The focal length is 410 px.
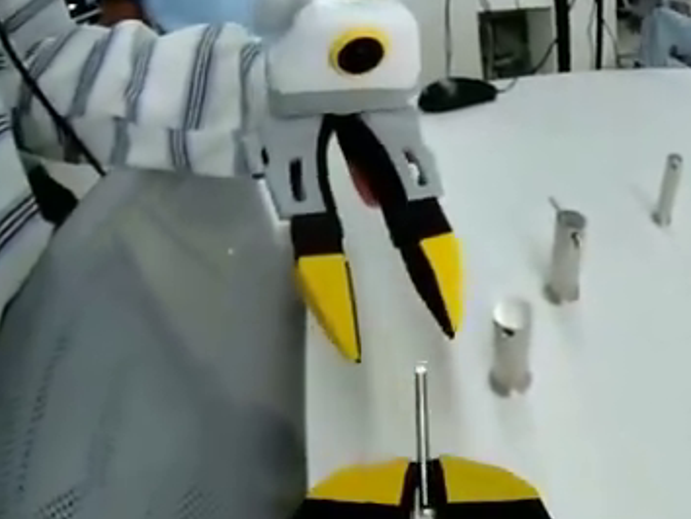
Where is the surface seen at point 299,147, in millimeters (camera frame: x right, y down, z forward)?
(-24, -56, 201)

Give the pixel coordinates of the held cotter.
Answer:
[420,412]

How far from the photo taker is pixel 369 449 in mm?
215

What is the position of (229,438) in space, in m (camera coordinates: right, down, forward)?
(-0.074, 0.106, 0.228)

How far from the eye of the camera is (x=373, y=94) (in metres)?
0.199

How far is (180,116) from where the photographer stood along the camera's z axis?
26.8 cm

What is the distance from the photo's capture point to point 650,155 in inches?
13.41

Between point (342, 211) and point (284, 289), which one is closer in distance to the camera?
point (284, 289)

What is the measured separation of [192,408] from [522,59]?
255.1 centimetres

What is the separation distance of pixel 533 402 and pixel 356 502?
0.545ft

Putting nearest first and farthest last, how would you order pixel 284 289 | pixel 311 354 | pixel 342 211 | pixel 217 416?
pixel 217 416 → pixel 311 354 → pixel 284 289 → pixel 342 211

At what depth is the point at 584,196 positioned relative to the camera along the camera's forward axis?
32.0 centimetres

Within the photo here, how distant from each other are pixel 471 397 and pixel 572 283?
9.9cm

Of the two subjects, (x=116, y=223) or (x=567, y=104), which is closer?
(x=116, y=223)

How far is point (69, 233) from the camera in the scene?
8.49 inches

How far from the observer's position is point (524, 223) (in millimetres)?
316

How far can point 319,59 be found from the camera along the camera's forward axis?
0.174m

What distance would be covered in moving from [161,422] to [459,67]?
205.2 cm
